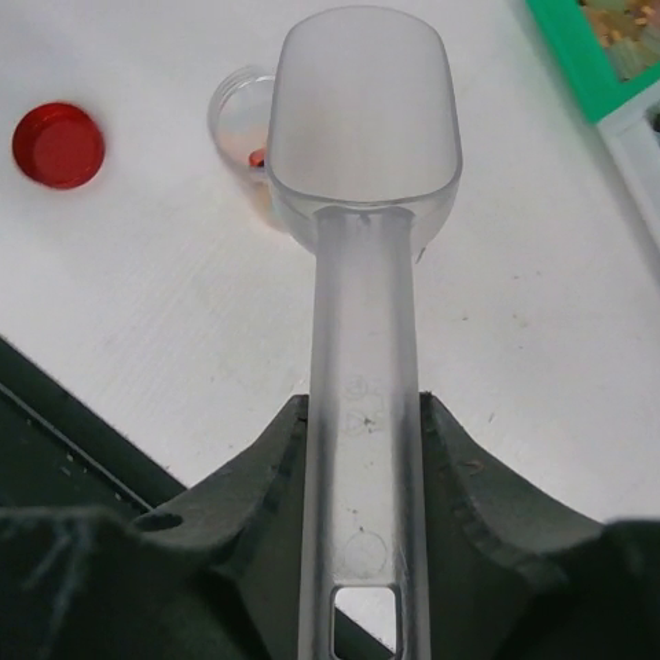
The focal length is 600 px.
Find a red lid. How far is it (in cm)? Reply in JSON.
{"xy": [57, 143], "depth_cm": 44.3}
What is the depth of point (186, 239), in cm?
43.8
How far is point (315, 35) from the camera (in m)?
0.172
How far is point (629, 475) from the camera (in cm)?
41.5
